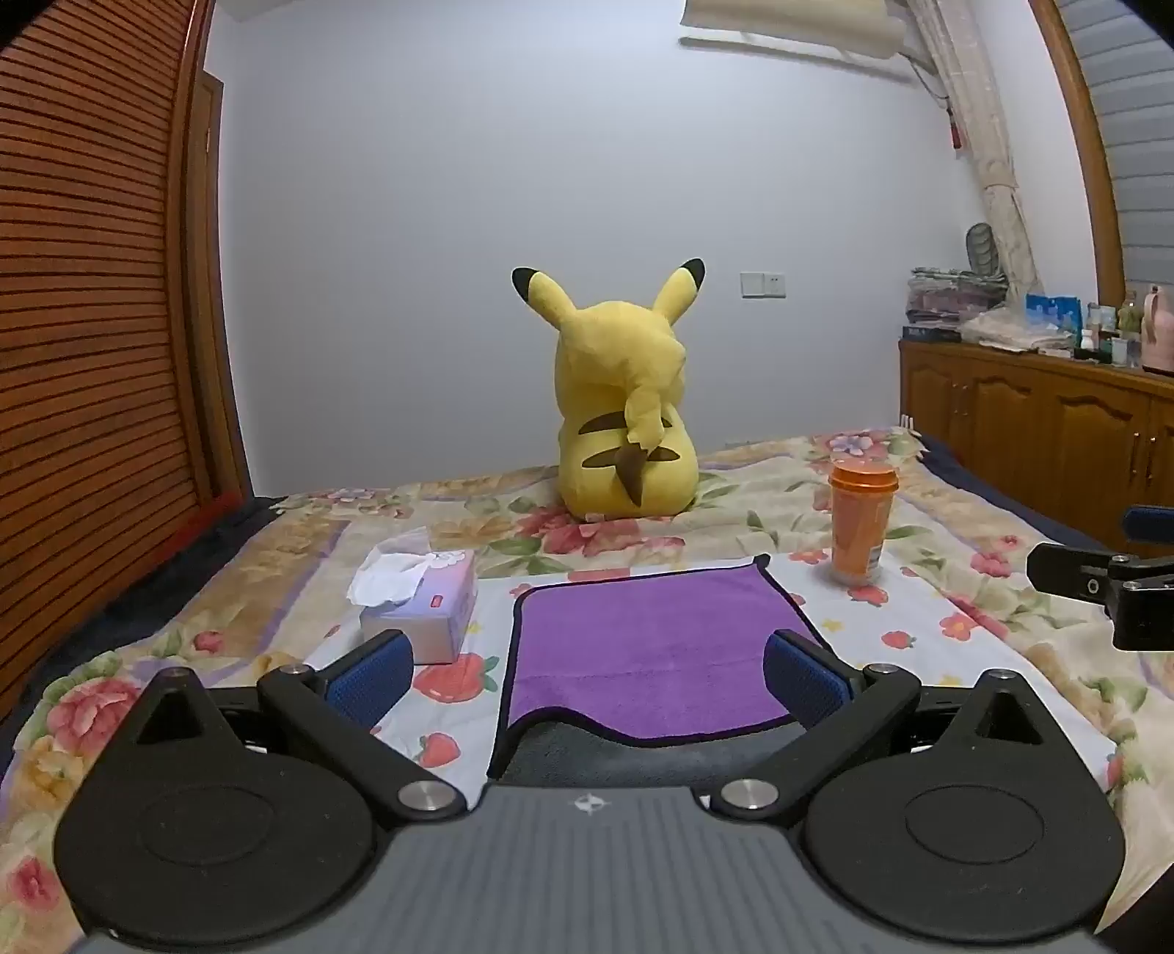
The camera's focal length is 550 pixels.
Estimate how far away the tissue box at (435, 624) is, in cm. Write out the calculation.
True size ≈ 7.3 cm
Edges: (415, 591), (456, 657)
Size in the image = √((456 - 415)² + (657 - 591)²) = 78 px
Depth = focal length · true size / size in the image = 550 · 7.3 / 78 = 51.5 cm
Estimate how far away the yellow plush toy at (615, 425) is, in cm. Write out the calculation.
True size ≈ 34.9 cm
Edges: (609, 301), (620, 517)
Size in the image = √((620 - 609)² + (517 - 301)²) = 216 px
Depth = focal length · true size / size in the image = 550 · 34.9 / 216 = 88.9 cm
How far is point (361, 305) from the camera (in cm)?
165.5
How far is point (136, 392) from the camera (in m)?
0.630
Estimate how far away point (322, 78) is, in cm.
134.3
